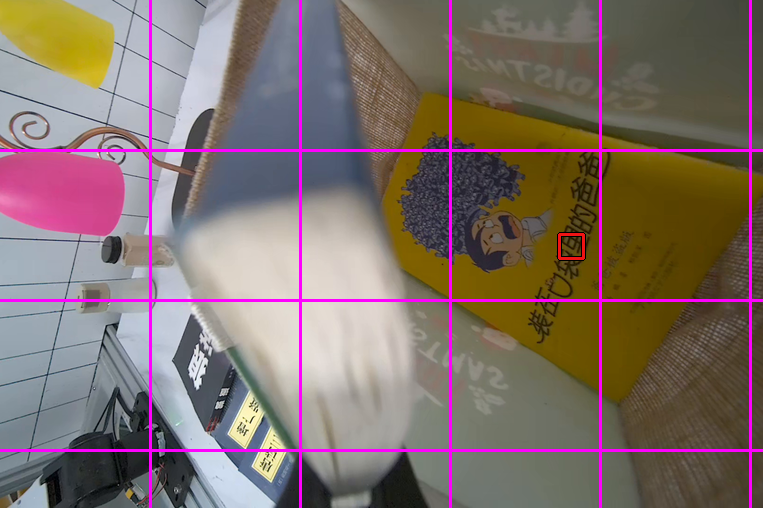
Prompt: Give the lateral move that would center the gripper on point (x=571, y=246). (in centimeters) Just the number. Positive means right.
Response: 15.2

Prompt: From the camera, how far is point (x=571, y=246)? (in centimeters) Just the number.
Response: 21.9

